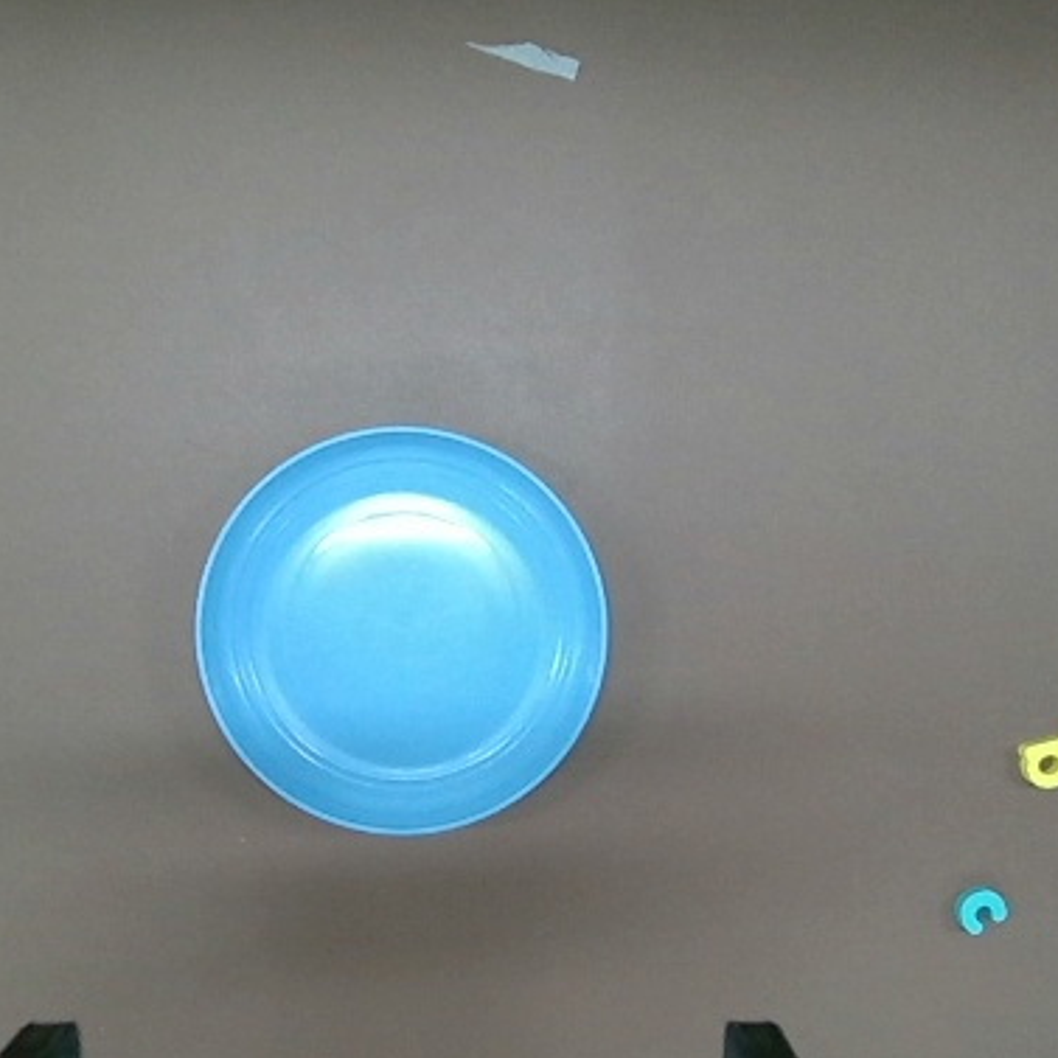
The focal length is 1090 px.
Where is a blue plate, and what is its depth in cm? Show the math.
Location: (399, 596)
Endpoints: (197, 630), (607, 630)
Size in the image = 607 - 197 = 410 px
True size ≈ 19.7 cm
Distance = focal length · true size / size in the image = 1090 · 19.7 / 410 = 52.4 cm
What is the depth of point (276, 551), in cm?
53.2
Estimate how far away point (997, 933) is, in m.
0.577
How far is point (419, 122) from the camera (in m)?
0.524
